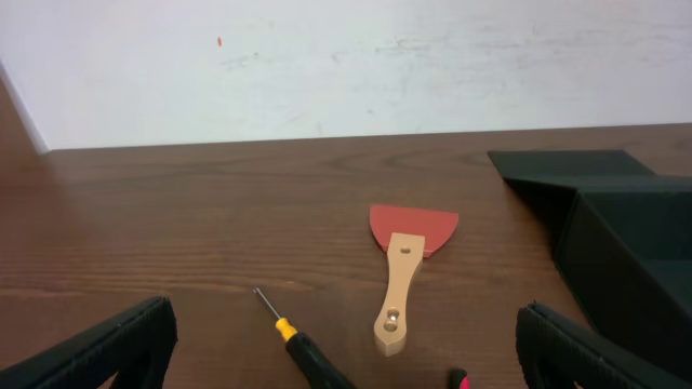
Lining up the fingers on the screwdriver at (x=318, y=371) means moving them 1 in to the left and 6 in down.
The fingertips would draw level with the orange-bladed scraper at (x=412, y=230) after a forward move of 9 in.
Counting only the direction the gripper points, the screwdriver at (x=318, y=371) is ahead of the jaw tips by 4 in.
